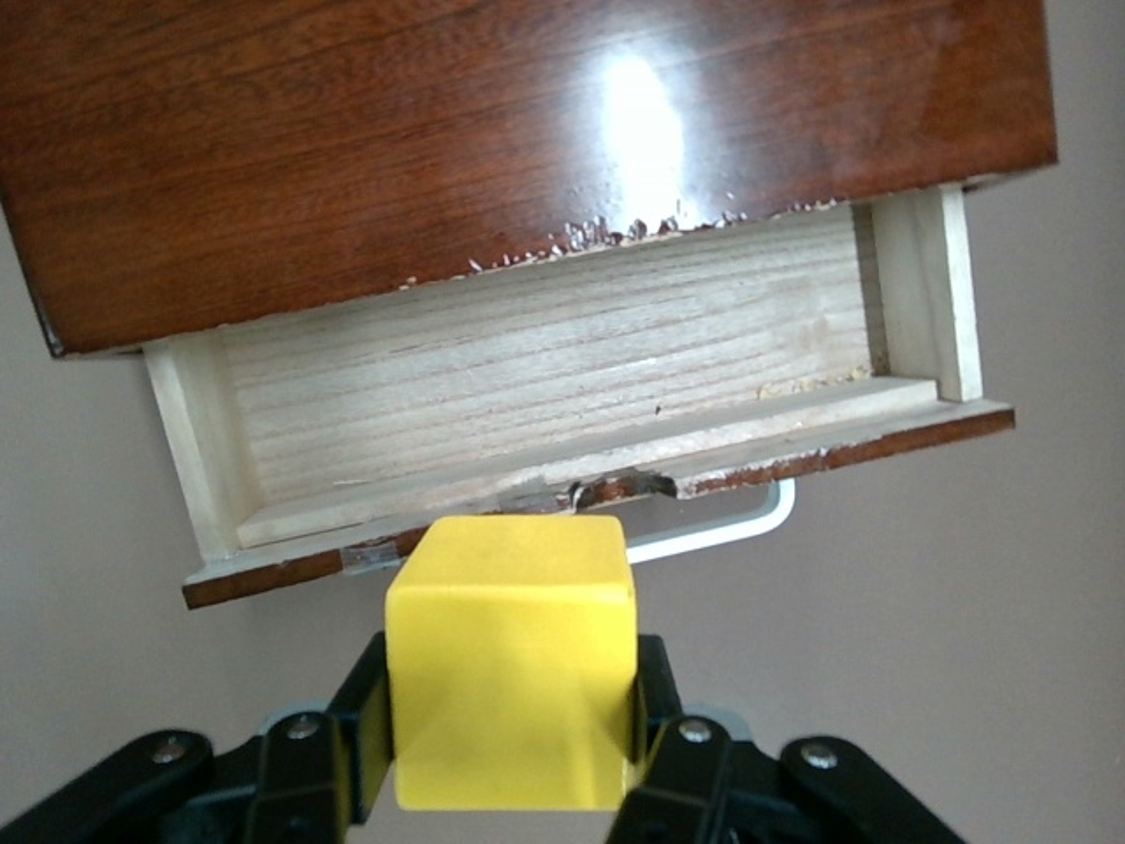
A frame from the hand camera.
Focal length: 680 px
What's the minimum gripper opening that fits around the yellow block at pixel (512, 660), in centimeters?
~5.0 centimeters.
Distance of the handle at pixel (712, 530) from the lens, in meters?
~0.346 meters.
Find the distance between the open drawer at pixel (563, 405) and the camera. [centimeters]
~31.1 centimeters.
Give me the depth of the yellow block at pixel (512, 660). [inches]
~5.3 inches.
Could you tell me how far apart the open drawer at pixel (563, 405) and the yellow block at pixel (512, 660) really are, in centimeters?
~18.5 centimeters.
